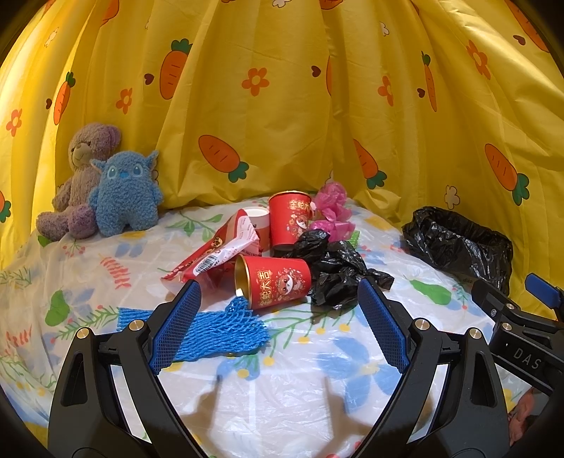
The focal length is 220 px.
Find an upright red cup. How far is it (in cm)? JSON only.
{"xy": [290, 218], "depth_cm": 32.4}
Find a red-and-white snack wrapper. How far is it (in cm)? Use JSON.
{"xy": [215, 255], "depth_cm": 23.7}
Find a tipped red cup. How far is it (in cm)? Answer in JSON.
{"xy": [273, 284], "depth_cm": 23.4}
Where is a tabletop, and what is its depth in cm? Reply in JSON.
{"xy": [282, 381], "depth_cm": 16.2}
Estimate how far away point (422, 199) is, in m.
0.54
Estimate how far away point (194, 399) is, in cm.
13.2
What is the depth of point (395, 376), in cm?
15.5
